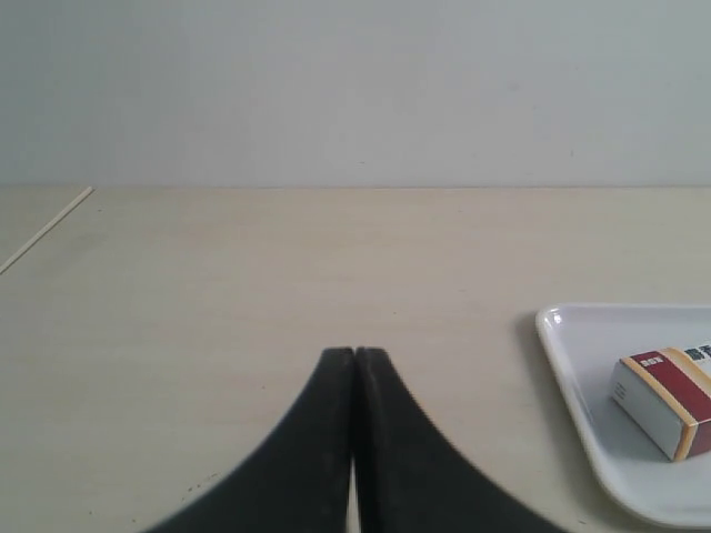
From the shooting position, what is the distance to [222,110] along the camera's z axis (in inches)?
24.66

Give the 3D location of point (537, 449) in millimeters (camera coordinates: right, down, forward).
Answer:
(110, 125, 331)

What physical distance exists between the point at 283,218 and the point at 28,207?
0.312 m

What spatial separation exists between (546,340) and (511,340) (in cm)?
2.5

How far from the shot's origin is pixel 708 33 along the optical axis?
0.557 metres

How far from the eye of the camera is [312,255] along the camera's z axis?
536mm

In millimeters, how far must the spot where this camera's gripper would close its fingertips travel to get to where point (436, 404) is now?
262

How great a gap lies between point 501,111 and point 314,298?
0.309 m

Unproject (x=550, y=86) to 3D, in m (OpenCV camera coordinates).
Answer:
(0.212, -0.168, 0.593)

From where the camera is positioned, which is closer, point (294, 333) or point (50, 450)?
point (50, 450)

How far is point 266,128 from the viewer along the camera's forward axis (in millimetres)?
635

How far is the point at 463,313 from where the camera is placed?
45.1 centimetres

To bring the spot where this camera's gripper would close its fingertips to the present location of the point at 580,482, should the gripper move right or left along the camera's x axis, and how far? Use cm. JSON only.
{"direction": "right", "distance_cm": 12.6}

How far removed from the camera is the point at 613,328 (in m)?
0.428

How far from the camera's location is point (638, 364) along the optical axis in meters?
0.323

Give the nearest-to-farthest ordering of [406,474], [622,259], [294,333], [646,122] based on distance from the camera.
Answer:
[406,474] → [294,333] → [622,259] → [646,122]

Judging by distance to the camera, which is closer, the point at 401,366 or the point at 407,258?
the point at 401,366

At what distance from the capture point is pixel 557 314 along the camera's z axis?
44.0 centimetres

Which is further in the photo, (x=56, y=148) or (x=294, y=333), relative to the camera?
(x=56, y=148)

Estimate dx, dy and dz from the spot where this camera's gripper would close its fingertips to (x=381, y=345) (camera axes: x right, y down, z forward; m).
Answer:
(0.020, 0.048, 0.298)

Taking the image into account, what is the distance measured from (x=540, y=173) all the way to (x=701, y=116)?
175mm

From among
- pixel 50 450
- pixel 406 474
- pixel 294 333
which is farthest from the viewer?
pixel 294 333

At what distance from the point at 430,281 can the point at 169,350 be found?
22.7 cm

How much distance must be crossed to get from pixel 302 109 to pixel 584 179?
1.120 feet

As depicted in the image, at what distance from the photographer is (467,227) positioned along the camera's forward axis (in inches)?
22.83

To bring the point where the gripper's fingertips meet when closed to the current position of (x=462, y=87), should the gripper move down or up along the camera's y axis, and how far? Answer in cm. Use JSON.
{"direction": "up", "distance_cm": 20.0}

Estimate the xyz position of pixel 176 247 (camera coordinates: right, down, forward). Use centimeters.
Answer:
(-18.1, 0.5, 56.0)
